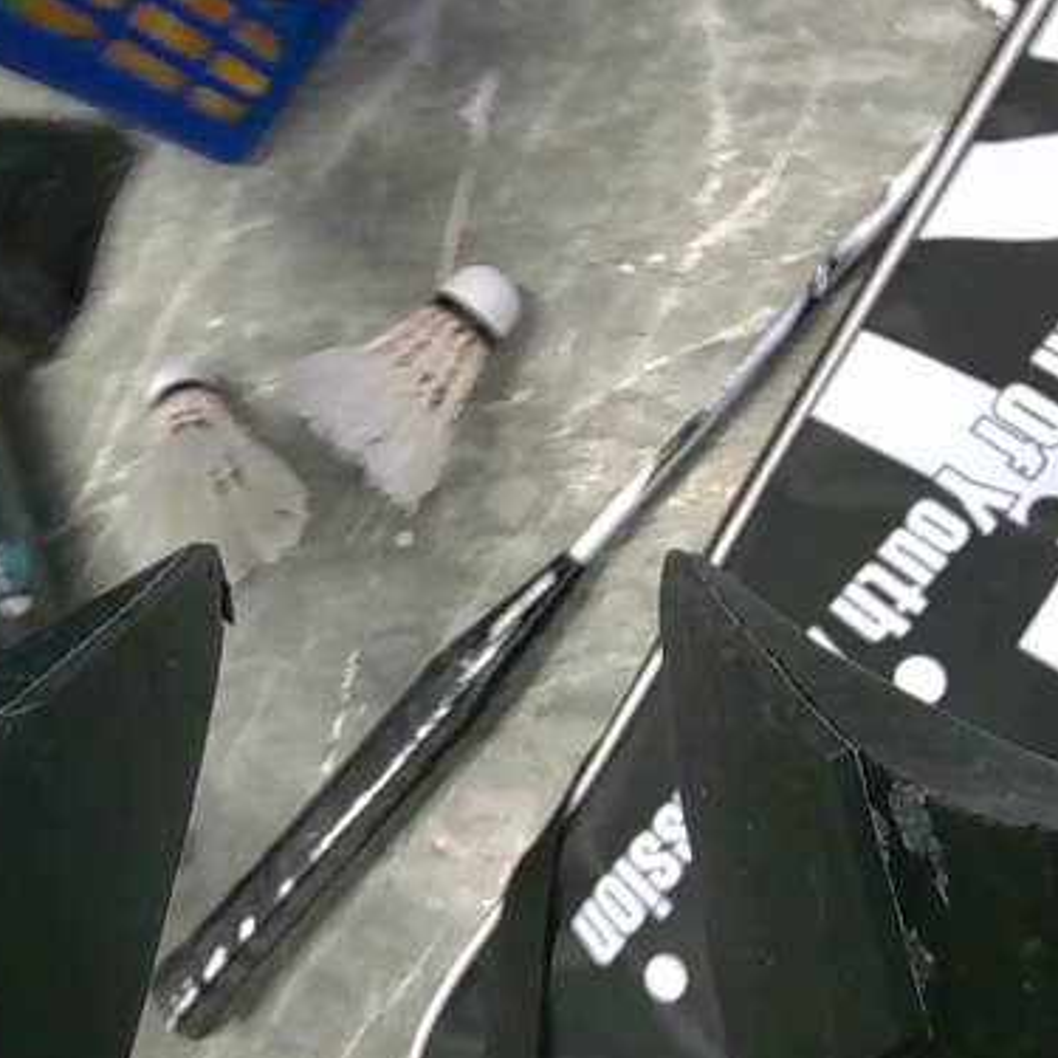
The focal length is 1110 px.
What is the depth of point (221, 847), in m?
0.401
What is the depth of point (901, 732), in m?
0.086
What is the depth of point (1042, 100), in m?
0.300
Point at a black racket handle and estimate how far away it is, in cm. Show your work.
Location: (356, 811)
Edge pixels: (167, 1023), (577, 564)
Size in pixels = sqrt((577 - 167)**2 + (1023 - 564)**2) = 615 px
Physical size ~ 20.6 cm
Depth = focal length * physical size / size in pixels = 1110 * 20.6 / 615 = 37.2 cm
